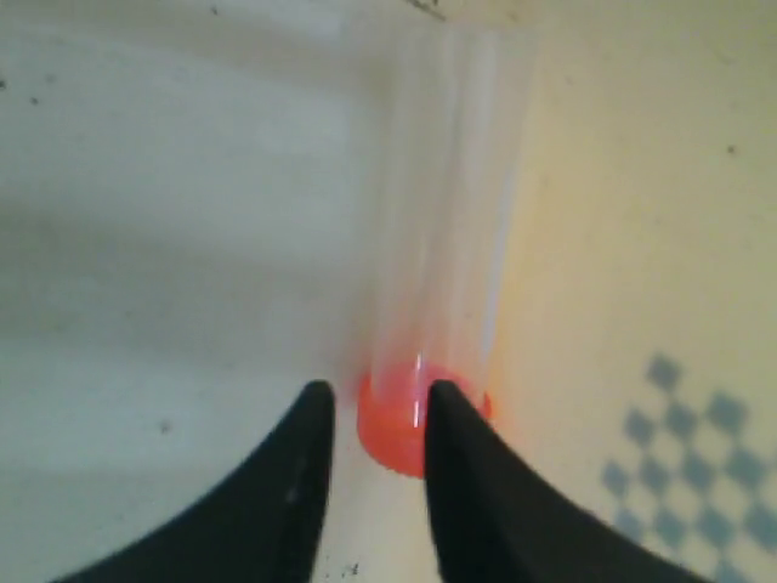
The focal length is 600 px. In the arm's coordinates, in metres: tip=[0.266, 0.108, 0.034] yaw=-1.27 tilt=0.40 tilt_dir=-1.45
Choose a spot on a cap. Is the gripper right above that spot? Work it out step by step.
Cap: pixel (391, 435)
Where the gripper would land: (327, 335)
Error right in the image ≈ 0.010 m
Error up in the image ≈ -0.021 m
Image right, in the arm's axes = (cos(yaw), sin(yaw)) = (cos(-1.27), sin(-1.27)) = (0.296, -0.955)
Image up, in the arm's axes = (-sin(yaw), cos(yaw)) = (0.955, 0.296)
Move = error right × image right + error up × image up = 0.010 × (0.296, -0.955) + (-0.021) × (0.955, 0.296) = (-0.017, -0.016) m
Target = tip + move = (0.266, 0.108) + (-0.017, -0.016) = (0.249, 0.092) m
Length of the move = √((-0.017)² + (-0.016)²) = 0.023 m
Lined up (within 0.02 m)? 0.023 ≥ 0.02, so no
